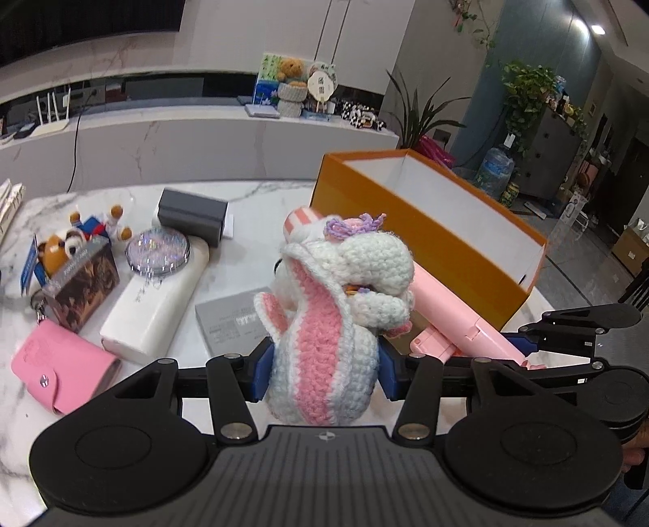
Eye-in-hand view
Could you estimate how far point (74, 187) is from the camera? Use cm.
101.0
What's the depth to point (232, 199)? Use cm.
40.9
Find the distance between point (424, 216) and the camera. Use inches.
11.8
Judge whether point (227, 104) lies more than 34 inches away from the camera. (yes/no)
yes
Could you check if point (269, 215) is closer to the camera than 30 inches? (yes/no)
yes
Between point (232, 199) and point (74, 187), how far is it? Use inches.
48.7
